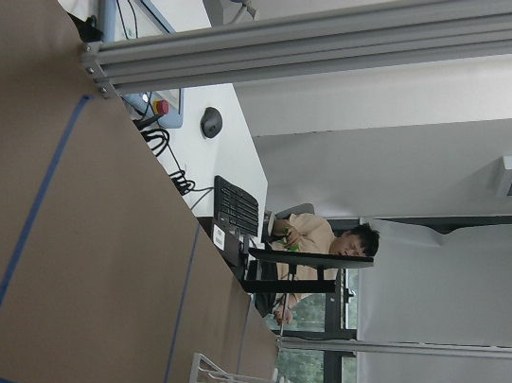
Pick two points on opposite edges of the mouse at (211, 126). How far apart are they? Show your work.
Real size ≈ 8.6 cm
Endpoints: (211, 107), (211, 137)
Size in the image = 137 - 107 = 30 px
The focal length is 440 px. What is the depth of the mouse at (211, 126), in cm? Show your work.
Depth = focal length × real size / size in the image = 440 × 8.6 / 30 = 126.1 cm
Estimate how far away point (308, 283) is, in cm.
135.3
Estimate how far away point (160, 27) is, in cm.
91.8
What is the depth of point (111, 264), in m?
0.613
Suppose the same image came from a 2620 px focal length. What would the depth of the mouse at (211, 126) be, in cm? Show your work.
Depth = focal length × real size / size in the image = 2620 × 8.6 / 30 = 751.1 cm
